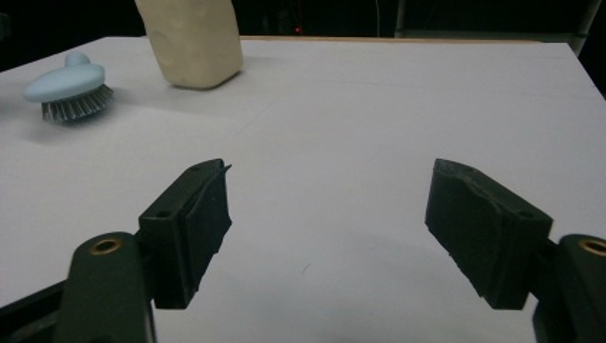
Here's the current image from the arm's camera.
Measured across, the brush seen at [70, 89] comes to five centimetres.
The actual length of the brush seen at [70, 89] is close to eight centimetres.
